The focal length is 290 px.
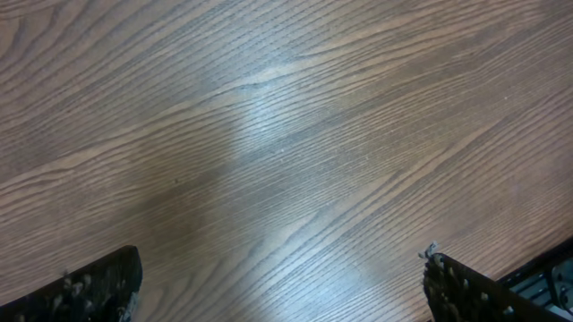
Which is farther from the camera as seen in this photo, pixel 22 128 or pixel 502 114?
pixel 502 114

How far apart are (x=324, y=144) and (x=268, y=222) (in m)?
0.105

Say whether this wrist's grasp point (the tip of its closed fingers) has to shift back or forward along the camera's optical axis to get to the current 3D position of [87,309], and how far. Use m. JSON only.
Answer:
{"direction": "back", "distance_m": 0.024}

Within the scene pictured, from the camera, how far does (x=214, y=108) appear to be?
0.293m

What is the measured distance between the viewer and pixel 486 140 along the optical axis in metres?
0.360

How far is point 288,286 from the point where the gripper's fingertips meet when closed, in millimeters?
262

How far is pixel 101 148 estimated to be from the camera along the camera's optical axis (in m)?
0.278

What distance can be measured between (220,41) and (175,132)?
0.332ft

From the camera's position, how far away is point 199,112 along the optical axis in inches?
11.45

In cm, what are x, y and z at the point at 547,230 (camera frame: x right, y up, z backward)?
(35.8, -9.5, -39.7)

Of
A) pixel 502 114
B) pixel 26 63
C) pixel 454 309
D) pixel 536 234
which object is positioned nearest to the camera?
pixel 454 309

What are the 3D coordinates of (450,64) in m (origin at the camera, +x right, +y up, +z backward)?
(0.190, 0.113, -0.337)

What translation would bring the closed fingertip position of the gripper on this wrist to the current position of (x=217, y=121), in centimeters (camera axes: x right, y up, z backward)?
(-7.1, 7.5, -20.0)

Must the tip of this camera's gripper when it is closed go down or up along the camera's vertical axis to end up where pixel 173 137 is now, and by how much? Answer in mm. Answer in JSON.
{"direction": "up", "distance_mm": 58}

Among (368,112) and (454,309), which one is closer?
(454,309)

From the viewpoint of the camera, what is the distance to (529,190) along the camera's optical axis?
1.254 ft

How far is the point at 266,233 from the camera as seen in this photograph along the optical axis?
1.049 feet

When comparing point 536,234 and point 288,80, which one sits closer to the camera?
point 288,80

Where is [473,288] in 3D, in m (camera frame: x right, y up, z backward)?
(0.047, -0.032, -0.073)

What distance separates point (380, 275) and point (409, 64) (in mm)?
251

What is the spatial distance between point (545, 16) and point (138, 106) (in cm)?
48.2

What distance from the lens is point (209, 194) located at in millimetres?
303

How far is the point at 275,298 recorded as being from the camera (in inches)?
13.06

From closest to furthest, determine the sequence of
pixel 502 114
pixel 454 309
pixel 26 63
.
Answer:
pixel 454 309, pixel 26 63, pixel 502 114

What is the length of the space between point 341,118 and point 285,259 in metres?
0.170

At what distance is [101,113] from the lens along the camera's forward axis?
0.900 feet
